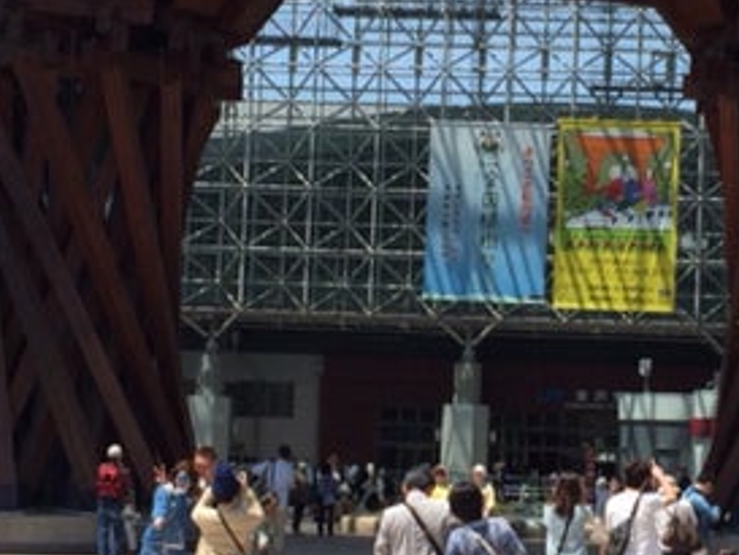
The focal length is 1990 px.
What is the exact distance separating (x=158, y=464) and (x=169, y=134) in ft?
14.0

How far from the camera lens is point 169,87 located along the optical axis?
2602cm

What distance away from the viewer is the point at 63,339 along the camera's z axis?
2540 cm

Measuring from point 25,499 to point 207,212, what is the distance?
25.6 metres

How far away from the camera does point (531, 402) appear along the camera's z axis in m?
56.8

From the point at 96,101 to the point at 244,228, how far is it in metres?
24.8

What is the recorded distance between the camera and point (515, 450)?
56.8 metres

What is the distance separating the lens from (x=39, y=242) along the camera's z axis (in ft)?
81.3

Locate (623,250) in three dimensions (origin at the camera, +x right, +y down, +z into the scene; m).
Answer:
(5.25, -0.56, 40.96)

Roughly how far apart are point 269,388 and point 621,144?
1871 cm

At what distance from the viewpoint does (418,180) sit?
50.8 metres

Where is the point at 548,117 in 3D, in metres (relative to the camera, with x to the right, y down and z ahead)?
(4.47, -4.01, 49.80)

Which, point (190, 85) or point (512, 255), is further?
point (512, 255)

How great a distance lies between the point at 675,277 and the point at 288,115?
11250 millimetres

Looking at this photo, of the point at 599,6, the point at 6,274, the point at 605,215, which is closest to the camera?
the point at 6,274

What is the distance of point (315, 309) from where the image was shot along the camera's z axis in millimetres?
50433

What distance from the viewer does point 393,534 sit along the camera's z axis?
410 inches

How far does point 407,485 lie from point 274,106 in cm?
4079

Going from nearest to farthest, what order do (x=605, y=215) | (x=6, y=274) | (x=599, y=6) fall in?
(x=6, y=274) < (x=605, y=215) < (x=599, y=6)

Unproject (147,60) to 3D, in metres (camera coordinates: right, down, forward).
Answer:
(-2.80, -2.75, 25.66)

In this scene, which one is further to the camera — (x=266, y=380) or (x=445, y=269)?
(x=266, y=380)

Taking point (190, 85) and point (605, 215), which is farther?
point (605, 215)

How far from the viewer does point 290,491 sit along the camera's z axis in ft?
103
